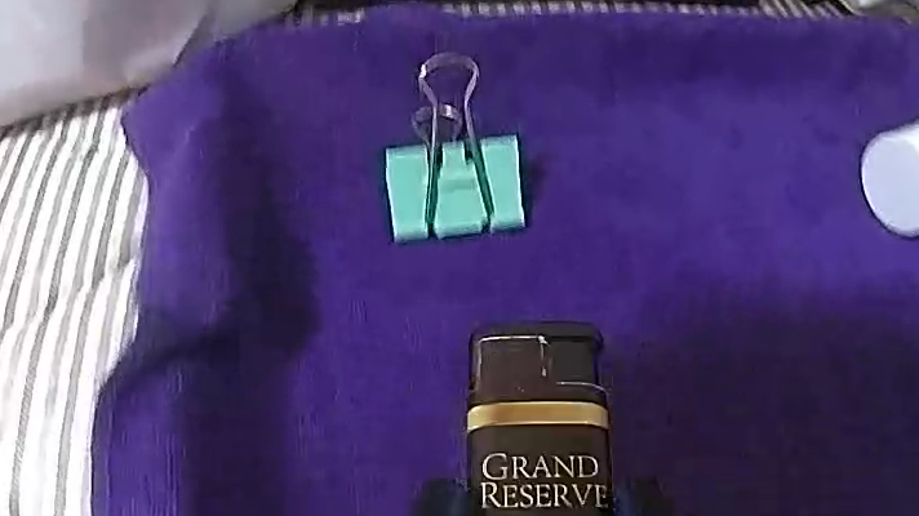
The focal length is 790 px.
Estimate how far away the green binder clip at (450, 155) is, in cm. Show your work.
Real span ≈ 5.7 cm
Edge pixels: (441, 53), (458, 237)
Apparent span = √((458 − 441)² + (237 − 53)²) = 185 px
Depth = focal length × real span / apparent span = 790 × 5.7 / 185 = 24.3 cm
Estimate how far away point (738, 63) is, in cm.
28.8
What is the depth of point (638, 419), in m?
0.212
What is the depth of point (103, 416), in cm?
15.7
